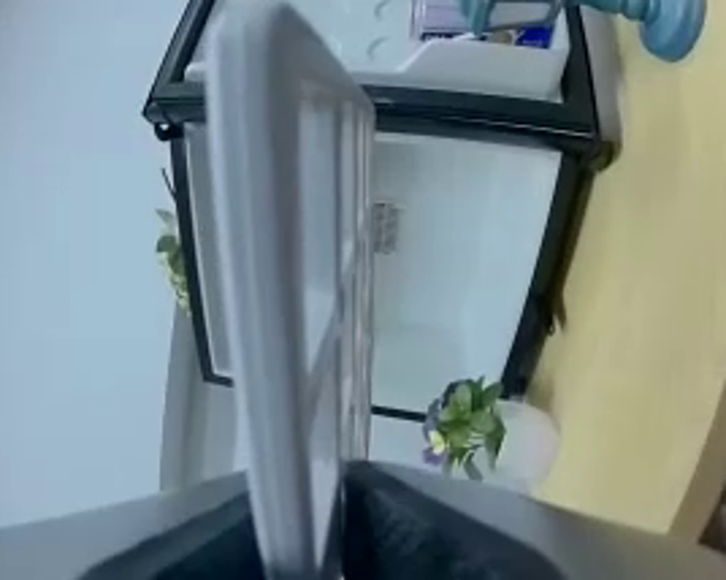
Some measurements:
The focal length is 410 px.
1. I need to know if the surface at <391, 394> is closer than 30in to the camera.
yes
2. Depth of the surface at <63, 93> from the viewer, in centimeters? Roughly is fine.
It's 106cm away.
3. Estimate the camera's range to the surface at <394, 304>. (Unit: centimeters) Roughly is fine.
Maybe 74cm.
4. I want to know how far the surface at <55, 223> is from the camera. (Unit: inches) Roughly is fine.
It's roughly 41in from the lens.
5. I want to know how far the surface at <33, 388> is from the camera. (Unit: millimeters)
The surface at <33, 388> sits about 1045mm away.
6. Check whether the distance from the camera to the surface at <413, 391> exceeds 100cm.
no
